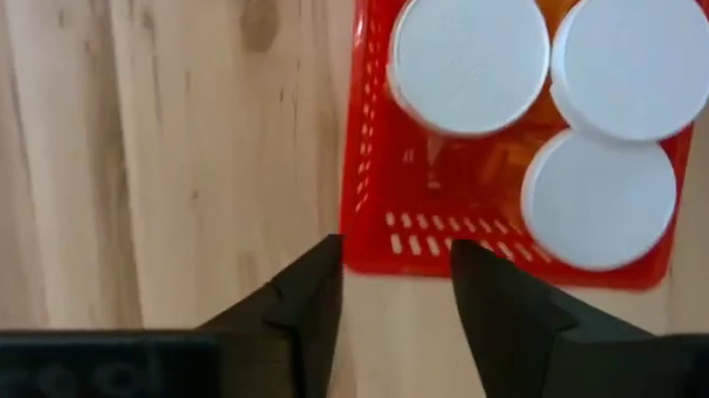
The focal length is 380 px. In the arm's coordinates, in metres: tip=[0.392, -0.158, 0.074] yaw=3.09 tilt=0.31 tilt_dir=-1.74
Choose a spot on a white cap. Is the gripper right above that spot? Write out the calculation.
White cap: pixel (600, 186)
Spot straight below the gripper: (384, 225)
Offset right in the image ≈ 0.059 m
Offset up in the image ≈ 0.020 m
Image right, in the arm's axes = (cos(yaw), sin(yaw)) = (cos(3.09), sin(3.09)) = (-0.999, 0.052)
Image up, in the arm's axes = (-sin(yaw), cos(yaw)) = (-0.052, -0.999)
Move = offset right · image right + offset up · image up = 0.059 · (-0.999, 0.052) + 0.020 · (-0.052, -0.999) = (-0.060, -0.017) m
Target = tip + move = (0.392, -0.158) + (-0.060, -0.017) = (0.332, -0.175) m
Length of the move = √((-0.060)² + (-0.017)²) = 0.062 m
Lined up (within 0.02 m)? 0.062 ≥ 0.02, so no
